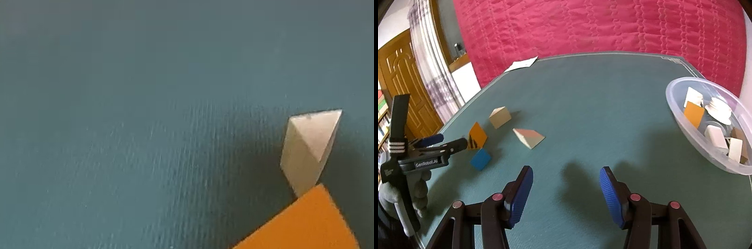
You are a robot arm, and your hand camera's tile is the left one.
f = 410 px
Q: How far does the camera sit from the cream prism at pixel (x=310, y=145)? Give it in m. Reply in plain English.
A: The estimated depth of the cream prism at pixel (x=310, y=145) from the camera is 0.158 m.
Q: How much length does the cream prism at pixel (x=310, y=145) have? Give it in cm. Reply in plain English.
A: Tip to tip, the cream prism at pixel (x=310, y=145) measures about 3.7 cm.
